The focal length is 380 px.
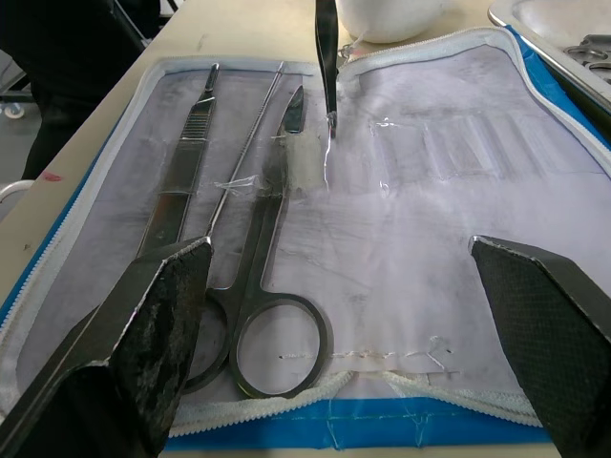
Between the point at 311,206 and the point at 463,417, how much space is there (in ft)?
0.221

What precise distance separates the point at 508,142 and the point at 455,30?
119 millimetres

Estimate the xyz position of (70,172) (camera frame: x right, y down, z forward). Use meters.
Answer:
(-0.091, -0.020, 0.142)

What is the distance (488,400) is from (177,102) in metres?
0.156

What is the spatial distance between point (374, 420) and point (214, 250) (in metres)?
0.060

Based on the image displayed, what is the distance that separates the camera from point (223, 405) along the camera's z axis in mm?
78

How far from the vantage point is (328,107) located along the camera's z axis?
0.144 meters

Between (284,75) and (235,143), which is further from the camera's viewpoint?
(284,75)

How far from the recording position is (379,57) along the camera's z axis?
0.557 feet

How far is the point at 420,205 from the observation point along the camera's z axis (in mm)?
111

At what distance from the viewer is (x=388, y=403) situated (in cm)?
7.8

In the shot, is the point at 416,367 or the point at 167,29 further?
the point at 167,29

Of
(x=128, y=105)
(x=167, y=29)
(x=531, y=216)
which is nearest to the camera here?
(x=531, y=216)

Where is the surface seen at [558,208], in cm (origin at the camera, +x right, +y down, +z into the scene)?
(7.2, -0.5, 10.5)

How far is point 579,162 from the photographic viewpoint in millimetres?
114

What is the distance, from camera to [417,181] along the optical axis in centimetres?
11.8

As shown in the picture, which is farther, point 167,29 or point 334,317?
point 167,29

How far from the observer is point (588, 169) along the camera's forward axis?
11.2 cm

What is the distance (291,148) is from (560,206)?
0.283 ft

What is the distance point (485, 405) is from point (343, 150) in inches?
3.47

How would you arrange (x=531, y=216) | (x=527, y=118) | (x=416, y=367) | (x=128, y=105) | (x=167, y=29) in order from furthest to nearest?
1. (x=167, y=29)
2. (x=128, y=105)
3. (x=527, y=118)
4. (x=531, y=216)
5. (x=416, y=367)

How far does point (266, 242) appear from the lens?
4.21 inches

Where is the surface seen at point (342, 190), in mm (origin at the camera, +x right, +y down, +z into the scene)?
(12, -11, 119)
